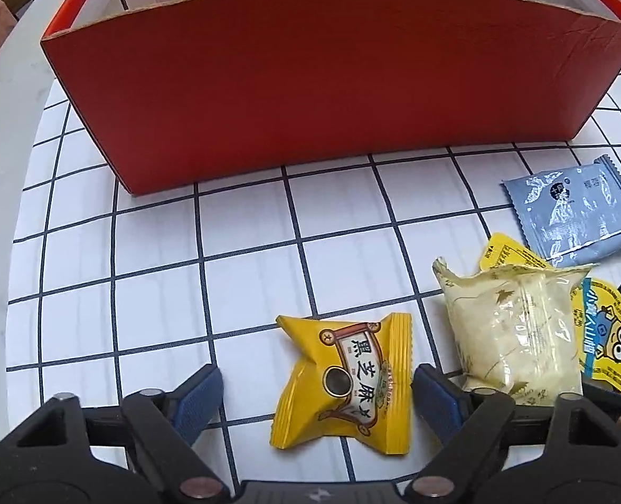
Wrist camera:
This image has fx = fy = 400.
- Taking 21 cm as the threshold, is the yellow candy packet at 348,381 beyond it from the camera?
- no
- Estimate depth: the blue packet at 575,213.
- 17.5 cm
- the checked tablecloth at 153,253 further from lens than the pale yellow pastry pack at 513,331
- yes
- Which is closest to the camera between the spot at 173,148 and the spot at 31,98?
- the spot at 173,148
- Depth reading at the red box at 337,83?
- 15.2 cm
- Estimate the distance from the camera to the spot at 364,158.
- 20.5 cm
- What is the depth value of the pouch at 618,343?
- 14.8 cm
